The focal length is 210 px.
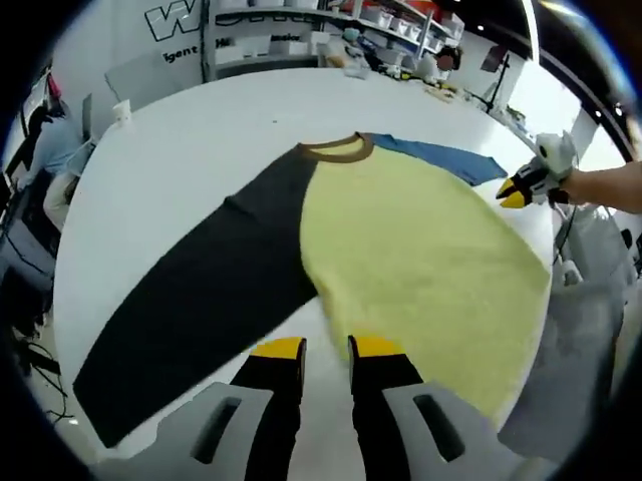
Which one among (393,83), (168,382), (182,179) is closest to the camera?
(168,382)

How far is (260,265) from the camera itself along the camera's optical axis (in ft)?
0.597

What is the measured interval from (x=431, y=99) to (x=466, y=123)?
23.6cm

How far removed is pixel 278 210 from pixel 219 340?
14.0cm

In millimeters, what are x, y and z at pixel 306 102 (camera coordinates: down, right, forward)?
(-332, -45, 436)

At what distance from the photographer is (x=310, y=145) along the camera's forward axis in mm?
304

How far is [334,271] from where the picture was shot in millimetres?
192

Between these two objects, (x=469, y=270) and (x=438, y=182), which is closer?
(x=469, y=270)

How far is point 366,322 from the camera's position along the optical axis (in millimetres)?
168

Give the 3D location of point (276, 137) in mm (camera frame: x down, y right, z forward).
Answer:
(-169, -80, 315)

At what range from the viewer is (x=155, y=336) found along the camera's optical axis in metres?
0.127

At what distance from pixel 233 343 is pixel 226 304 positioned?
0.033m

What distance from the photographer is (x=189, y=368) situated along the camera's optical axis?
0.397 ft

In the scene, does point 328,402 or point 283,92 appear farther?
point 283,92

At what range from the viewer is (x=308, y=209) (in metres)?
0.225

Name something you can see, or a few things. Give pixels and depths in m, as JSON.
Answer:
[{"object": "white table", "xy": [191, 150], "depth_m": 0.280}, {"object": "brown collar", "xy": [336, 150], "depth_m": 0.305}, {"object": "shirt", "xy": [401, 246], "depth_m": 0.219}]

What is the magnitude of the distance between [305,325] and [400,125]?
469mm

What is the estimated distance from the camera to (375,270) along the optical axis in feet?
0.653
